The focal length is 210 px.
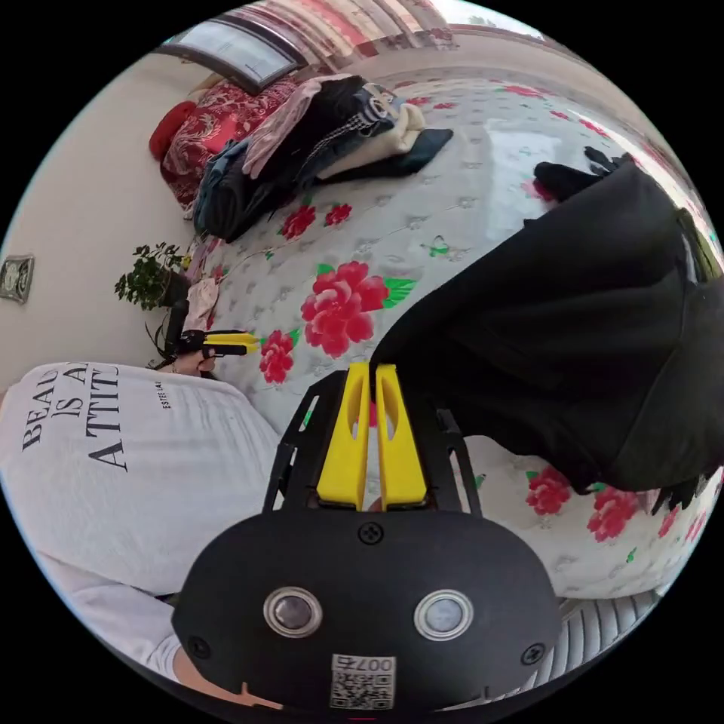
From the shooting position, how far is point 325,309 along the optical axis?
0.70 meters

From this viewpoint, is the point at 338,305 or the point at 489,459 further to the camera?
the point at 338,305

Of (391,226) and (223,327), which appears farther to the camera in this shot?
(223,327)

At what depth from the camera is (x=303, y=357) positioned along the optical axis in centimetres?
73.0

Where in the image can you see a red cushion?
(215, 124)

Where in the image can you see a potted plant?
(148, 283)

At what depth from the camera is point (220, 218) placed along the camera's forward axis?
91.6 centimetres

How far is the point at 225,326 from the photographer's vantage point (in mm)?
1028

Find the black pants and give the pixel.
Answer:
(588, 332)

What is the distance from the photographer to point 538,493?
35.7 cm

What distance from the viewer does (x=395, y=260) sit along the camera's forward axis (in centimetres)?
60.1

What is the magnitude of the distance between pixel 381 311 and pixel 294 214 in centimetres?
80.0

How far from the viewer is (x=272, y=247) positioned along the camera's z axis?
0.93 m

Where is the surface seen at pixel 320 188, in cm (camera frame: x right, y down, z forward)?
(-21.8, -90.9, 83.6)

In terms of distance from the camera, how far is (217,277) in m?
1.20

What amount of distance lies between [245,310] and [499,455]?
1.16 meters

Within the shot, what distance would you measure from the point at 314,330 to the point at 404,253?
0.39 meters

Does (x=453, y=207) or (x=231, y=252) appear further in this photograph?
(x=231, y=252)

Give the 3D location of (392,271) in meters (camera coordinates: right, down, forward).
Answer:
(0.089, -0.295, 0.603)

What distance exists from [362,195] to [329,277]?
404 mm
